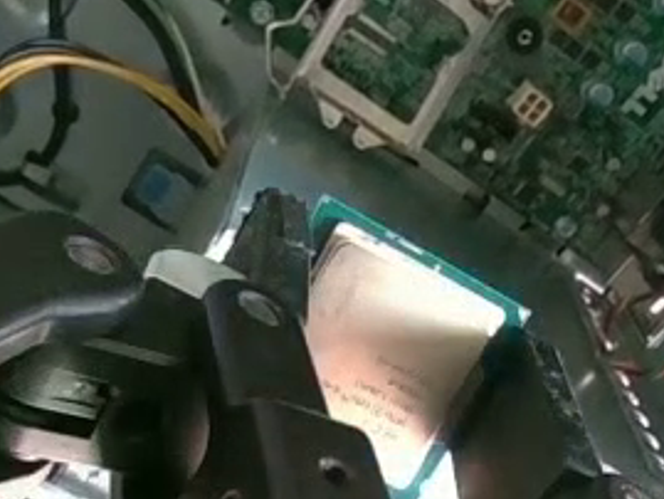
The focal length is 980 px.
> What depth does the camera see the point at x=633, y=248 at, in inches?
13.4
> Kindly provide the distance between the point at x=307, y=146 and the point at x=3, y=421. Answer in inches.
8.1
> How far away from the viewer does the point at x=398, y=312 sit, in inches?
5.9
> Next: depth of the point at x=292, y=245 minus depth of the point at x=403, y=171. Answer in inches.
-8.4
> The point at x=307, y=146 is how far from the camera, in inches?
11.8
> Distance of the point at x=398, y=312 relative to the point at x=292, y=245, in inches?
0.8
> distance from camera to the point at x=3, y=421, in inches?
4.0
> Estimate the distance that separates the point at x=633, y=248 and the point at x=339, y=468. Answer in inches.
10.6
